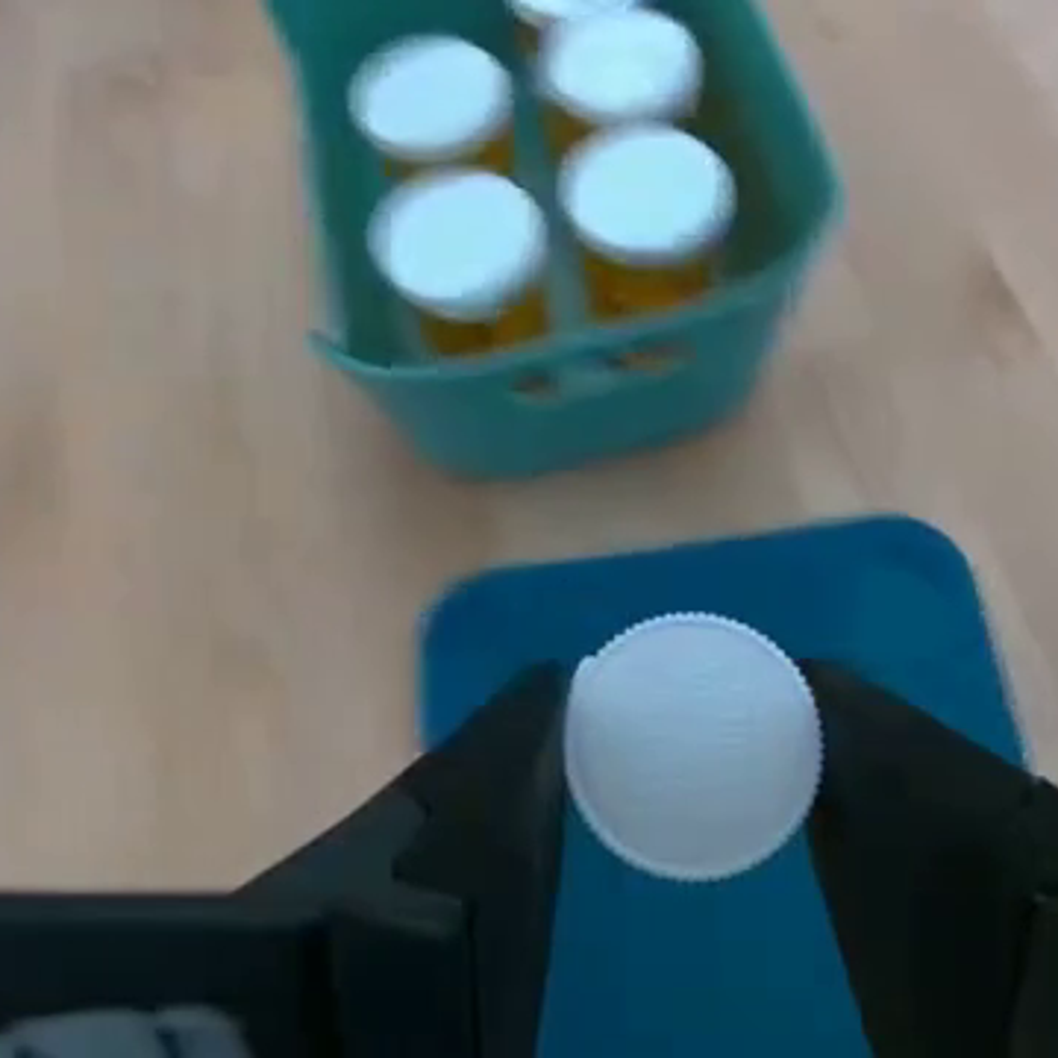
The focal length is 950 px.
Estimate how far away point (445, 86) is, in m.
0.285
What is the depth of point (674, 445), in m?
0.306
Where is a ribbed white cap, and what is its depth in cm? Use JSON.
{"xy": [695, 745], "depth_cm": 9.2}
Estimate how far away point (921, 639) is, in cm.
22.5
